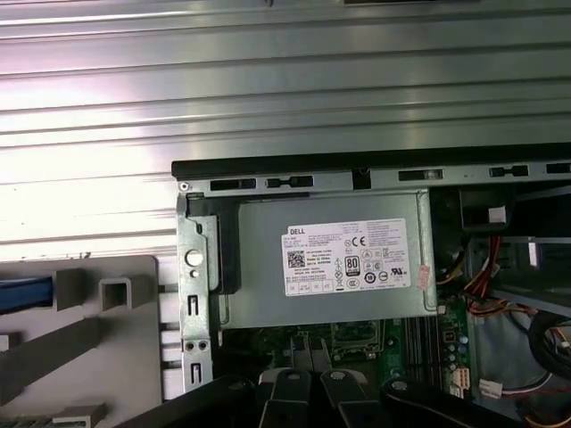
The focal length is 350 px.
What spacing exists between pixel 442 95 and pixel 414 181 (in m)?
0.231

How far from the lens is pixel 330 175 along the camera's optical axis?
0.684 ft

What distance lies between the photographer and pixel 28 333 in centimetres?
35.5

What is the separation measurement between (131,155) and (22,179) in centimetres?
11.9

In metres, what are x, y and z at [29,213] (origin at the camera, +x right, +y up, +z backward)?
(-0.272, 0.006, -0.372)

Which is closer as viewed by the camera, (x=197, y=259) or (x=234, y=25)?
(x=197, y=259)

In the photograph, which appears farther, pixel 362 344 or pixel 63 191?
pixel 63 191

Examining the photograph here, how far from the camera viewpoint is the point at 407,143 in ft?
1.259

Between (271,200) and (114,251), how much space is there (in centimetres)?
23.8

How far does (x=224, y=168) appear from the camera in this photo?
0.675ft

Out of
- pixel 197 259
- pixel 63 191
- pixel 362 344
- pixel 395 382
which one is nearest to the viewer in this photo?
pixel 395 382

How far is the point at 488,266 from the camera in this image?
1.044 ft

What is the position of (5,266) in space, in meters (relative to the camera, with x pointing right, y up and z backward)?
(-0.291, -0.049, -0.363)

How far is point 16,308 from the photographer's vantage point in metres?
0.287

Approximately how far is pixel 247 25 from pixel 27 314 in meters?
0.384

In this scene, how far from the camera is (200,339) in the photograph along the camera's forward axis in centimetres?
19.7

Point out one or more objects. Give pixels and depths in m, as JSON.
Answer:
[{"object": "grey fixture", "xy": [134, 374], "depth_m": 0.358}, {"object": "disk", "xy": [21, 294], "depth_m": 0.290}]

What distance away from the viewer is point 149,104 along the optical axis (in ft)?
1.249
